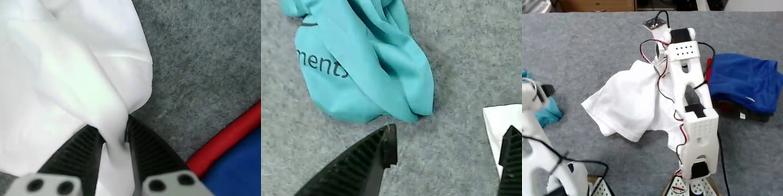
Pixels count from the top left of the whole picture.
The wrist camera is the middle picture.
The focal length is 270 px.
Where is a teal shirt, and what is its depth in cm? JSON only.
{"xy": [360, 38], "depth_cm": 24.6}
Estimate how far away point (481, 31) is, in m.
0.282
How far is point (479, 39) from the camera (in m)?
0.281
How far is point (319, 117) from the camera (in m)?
0.286
